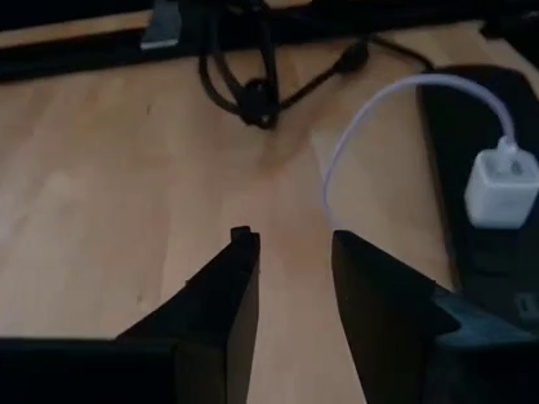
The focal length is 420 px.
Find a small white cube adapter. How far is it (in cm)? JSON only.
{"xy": [506, 173], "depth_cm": 26.0}
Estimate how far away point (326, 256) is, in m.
0.305
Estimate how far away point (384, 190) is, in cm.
34.6
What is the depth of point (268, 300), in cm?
28.6
